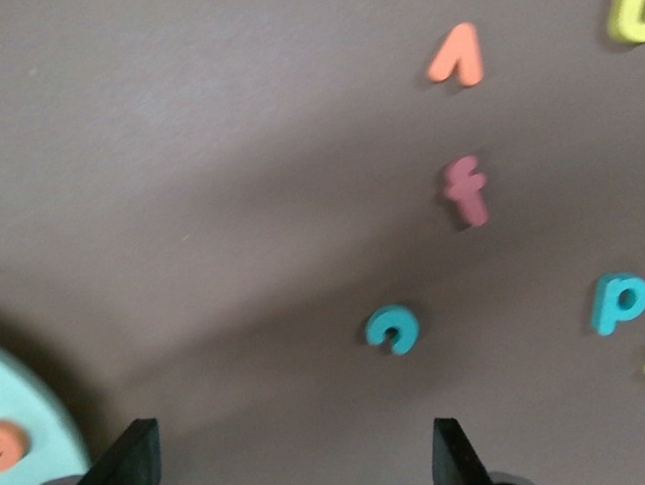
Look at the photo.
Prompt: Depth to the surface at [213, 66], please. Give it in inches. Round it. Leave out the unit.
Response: 8

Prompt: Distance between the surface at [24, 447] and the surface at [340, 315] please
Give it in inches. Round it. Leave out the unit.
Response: 7

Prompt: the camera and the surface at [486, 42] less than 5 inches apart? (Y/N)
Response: N

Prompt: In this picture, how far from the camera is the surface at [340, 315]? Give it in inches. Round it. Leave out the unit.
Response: 9

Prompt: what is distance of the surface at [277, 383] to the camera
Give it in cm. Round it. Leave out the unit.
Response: 24

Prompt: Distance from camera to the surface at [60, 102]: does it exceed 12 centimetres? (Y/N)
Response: Y

